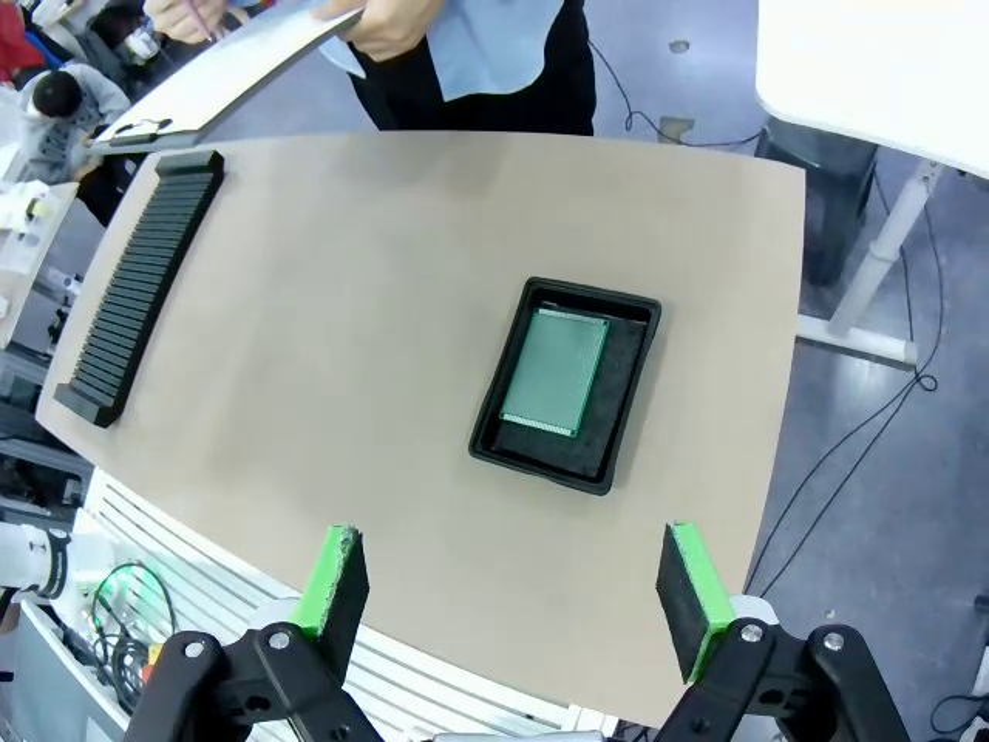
Taking its longest dimension, the PCB measures about 11.5 centimetres.
The real width of the tray is roughly 13.0 centimetres.
The object referred to as the tray is roughly 18.5 centimetres long.
The real-world distance between the tray at pixel (620, 419) and the PCB at pixel (553, 373) is approximately 8.2 centimetres.
A gripper closing on the PCB needs an opening of about 7.8 centimetres.
